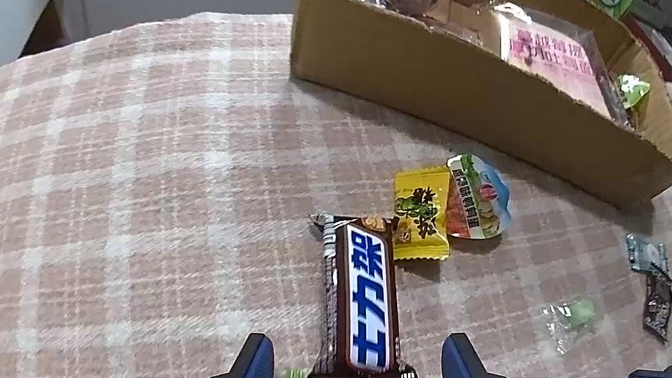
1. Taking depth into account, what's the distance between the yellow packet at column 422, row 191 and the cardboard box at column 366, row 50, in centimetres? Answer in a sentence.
The distance separating the yellow packet at column 422, row 191 and the cardboard box at column 366, row 50 is roughly 7.4 centimetres.
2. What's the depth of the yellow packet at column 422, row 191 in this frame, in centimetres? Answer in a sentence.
The camera sees the yellow packet at column 422, row 191 at a depth of 17.6 centimetres.
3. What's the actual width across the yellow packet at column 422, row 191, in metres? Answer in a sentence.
A grasp on the yellow packet at column 422, row 191 requires a jaw opening of about 0.023 metres.
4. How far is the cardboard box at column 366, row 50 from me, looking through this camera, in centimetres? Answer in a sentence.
The distance from the camera to the cardboard box at column 366, row 50 is 17.1 centimetres.
